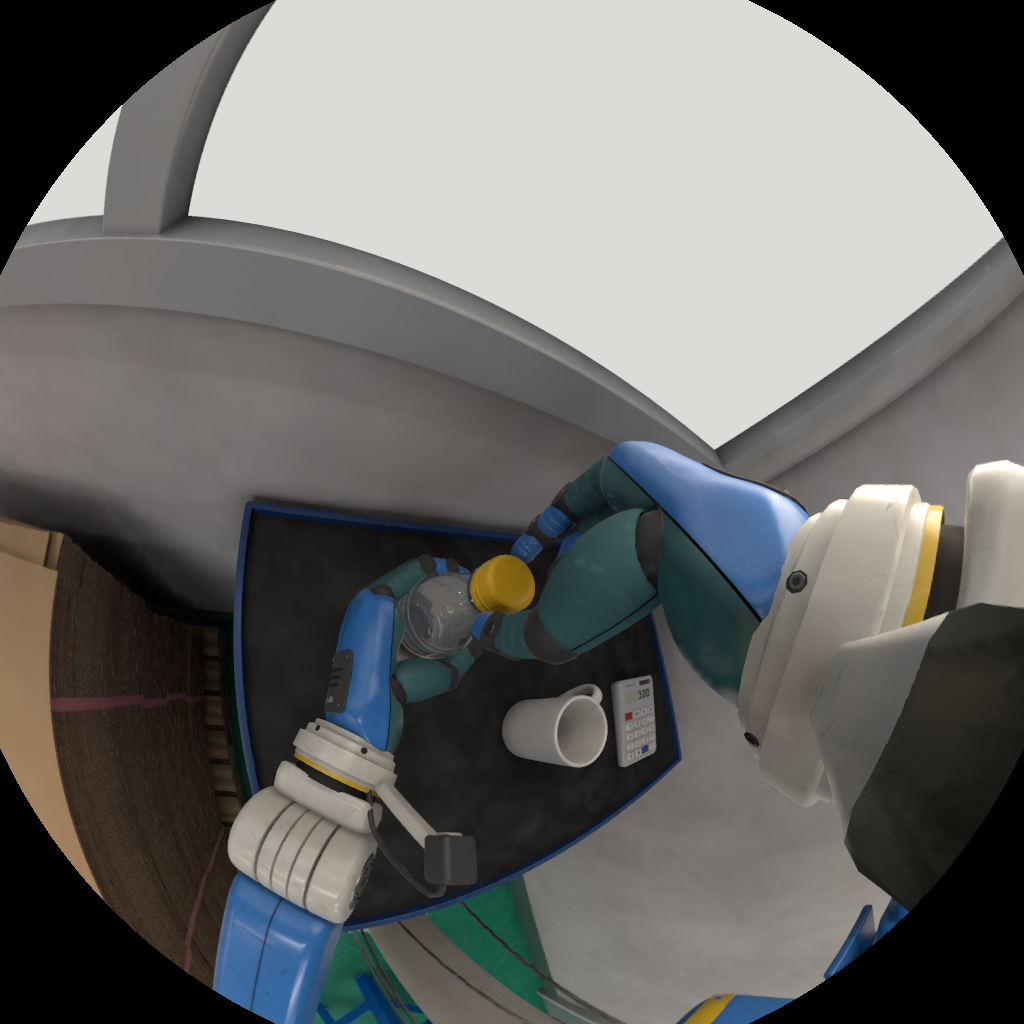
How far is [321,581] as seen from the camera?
0.302m

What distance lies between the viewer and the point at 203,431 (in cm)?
19.0

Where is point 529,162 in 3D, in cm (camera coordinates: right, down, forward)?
(0.8, -15.6, 9.4)

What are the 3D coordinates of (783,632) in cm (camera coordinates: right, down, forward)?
(4.2, 1.9, 3.8)

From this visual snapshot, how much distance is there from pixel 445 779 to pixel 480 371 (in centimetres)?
37.6

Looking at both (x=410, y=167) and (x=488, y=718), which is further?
(x=488, y=718)

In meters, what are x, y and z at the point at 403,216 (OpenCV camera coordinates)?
(-0.050, -0.137, 0.110)

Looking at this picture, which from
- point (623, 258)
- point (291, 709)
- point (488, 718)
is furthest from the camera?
point (488, 718)

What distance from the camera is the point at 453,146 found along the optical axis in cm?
8.2

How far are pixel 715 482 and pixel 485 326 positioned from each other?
13.3cm

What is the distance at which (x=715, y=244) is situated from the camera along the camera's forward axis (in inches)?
5.20

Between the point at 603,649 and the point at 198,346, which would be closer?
the point at 198,346

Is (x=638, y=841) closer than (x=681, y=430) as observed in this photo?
No

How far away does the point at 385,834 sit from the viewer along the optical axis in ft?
0.682

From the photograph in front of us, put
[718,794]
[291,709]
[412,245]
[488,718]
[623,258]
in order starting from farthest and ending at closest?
[718,794] > [488,718] > [291,709] > [623,258] > [412,245]

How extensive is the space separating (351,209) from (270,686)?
35.3 centimetres

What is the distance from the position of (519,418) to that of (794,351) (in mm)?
273

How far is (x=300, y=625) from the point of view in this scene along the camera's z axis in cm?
26.9

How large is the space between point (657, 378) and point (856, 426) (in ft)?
1.652

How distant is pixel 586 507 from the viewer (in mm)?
158

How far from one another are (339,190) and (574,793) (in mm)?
604

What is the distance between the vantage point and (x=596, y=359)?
0.718ft

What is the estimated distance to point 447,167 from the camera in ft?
0.299
